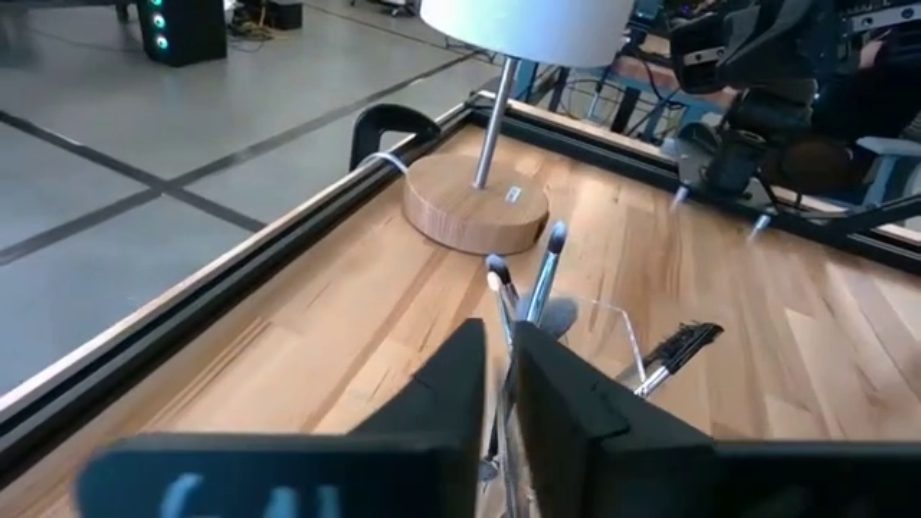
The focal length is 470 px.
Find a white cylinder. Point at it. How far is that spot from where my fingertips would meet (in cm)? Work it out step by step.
Where the fingertips would meet: pixel (507, 345), depth: about 11.0 cm
White cylinder: pixel (564, 33), depth: about 31.5 cm
Ahead = object depth - fingertip depth = 31.5 - 11.0 = 20.5 cm
Right of the fingertips: about 5.8 cm
Down from the fingertips: about -17.5 cm
Distance = sqrt(ahead^2 + right^2 + down^2) = sqrt(20.5^2 + 5.8^2 + (-17.5)^2) = 27.6 cm
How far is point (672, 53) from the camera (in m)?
0.425
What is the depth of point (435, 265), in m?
0.403
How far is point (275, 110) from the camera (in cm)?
292.2
